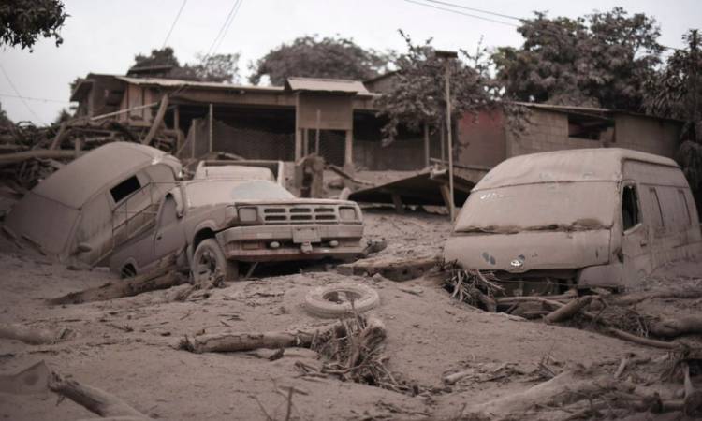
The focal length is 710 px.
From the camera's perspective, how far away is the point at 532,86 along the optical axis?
3133 centimetres

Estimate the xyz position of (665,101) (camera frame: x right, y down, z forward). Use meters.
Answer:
(12.64, -4.39, 28.70)

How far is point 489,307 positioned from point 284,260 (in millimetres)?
2807

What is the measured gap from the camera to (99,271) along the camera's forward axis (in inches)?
488

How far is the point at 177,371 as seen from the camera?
5.01 meters

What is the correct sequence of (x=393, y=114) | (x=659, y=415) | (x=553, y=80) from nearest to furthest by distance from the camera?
1. (x=659, y=415)
2. (x=393, y=114)
3. (x=553, y=80)

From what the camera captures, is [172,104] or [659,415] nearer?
[659,415]

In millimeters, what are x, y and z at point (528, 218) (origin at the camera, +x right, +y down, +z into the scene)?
(2007, 90, 8070)

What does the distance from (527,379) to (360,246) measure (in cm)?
452

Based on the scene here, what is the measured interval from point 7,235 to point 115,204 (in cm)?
256

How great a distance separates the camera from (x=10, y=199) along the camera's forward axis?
1653 cm

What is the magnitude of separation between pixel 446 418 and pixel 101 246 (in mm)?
10469

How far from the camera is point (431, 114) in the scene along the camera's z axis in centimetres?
2262

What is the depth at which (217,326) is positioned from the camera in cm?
661

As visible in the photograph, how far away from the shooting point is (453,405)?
4746mm

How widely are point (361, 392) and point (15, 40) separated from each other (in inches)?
354

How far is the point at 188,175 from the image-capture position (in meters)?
16.5

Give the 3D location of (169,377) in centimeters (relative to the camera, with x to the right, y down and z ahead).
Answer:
(-124, 114, 488)

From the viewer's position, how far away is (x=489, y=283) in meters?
7.65

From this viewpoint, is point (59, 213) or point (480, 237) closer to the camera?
point (480, 237)

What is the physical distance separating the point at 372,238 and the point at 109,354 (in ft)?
28.5

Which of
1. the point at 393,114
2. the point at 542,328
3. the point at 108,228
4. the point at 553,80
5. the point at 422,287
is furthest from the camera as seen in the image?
the point at 553,80

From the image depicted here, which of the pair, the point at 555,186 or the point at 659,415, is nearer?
the point at 659,415
